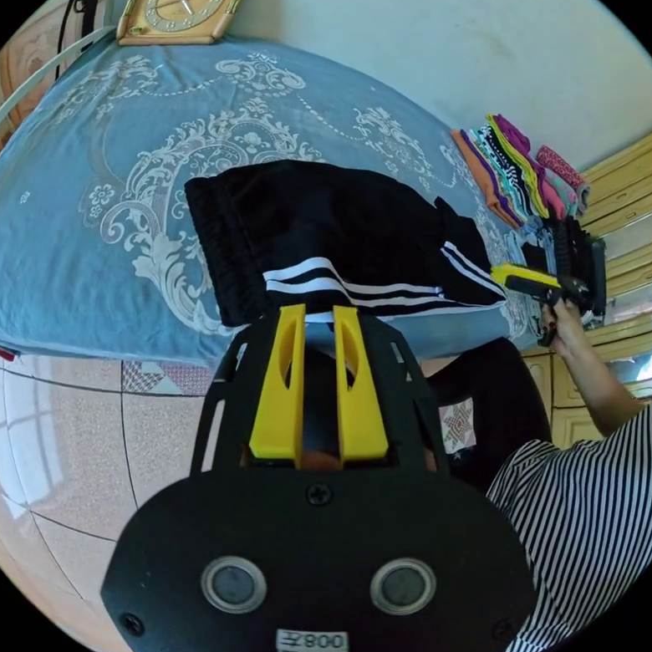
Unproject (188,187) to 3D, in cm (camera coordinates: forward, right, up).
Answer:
(44.6, -32.8, 33.0)

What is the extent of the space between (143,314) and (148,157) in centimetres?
49.6

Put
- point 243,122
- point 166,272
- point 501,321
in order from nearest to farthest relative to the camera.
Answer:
point 166,272 → point 243,122 → point 501,321

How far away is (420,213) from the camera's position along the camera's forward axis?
0.783m

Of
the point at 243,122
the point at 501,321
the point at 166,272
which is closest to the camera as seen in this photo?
the point at 166,272

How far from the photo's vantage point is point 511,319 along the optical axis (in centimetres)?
110.2

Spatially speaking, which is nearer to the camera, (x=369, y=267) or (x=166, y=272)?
(x=166, y=272)

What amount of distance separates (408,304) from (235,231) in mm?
536

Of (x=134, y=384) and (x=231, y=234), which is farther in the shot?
(x=134, y=384)

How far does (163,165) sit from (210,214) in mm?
299

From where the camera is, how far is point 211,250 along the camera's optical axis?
0.455m

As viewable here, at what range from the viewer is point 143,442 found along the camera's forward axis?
1139 millimetres

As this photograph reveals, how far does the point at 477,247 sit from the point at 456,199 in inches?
18.40

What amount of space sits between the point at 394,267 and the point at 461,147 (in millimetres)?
1663

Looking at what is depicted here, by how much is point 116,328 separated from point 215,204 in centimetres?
36.6

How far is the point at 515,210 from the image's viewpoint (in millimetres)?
1332

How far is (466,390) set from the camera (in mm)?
1124

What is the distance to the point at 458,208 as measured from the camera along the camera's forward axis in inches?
43.60

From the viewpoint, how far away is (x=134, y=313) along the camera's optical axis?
1.368 ft

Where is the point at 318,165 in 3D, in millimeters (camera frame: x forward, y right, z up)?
(638, -19, 501)

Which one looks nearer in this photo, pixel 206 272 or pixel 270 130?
pixel 206 272

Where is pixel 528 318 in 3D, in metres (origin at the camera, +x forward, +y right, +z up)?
(1.242, 1.364, 0.041)

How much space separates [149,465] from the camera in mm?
1118
